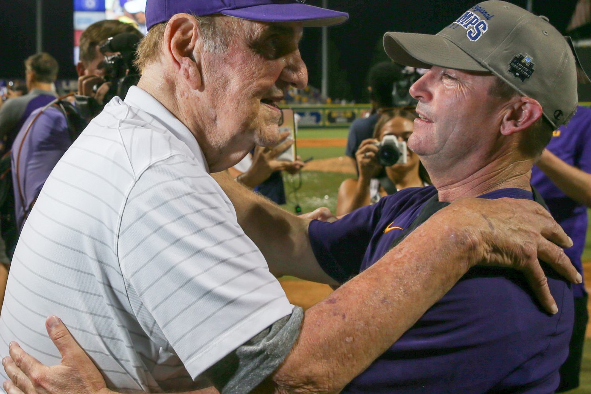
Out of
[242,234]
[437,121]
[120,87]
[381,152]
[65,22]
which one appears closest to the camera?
[242,234]

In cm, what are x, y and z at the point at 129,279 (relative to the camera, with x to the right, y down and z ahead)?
(-29, 14, 119)

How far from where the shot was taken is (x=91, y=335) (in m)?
1.28

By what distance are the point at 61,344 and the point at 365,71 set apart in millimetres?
62669

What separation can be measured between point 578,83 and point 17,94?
9904 millimetres

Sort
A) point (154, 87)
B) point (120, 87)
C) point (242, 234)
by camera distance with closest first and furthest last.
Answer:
1. point (242, 234)
2. point (154, 87)
3. point (120, 87)

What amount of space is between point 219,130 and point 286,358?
1.82ft

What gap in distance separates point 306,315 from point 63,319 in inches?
18.1

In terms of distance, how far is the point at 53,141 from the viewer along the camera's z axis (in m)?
3.43

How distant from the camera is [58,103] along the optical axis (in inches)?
140

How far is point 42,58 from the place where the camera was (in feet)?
22.1

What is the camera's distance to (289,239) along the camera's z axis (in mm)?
2296

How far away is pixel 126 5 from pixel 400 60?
28.9m

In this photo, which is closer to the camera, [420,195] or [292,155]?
[420,195]

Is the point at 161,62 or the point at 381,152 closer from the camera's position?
the point at 161,62

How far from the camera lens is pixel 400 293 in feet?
4.12

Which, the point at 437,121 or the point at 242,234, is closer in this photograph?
the point at 242,234

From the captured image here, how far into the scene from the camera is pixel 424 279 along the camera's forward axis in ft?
4.18

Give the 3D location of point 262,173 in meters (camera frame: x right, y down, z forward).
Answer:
(-0.21, -0.14, 4.32)

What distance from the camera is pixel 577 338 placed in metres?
3.96

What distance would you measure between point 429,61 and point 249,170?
2.56 m

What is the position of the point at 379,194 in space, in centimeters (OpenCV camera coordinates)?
(58, -2, 485)

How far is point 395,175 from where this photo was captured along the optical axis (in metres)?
4.42
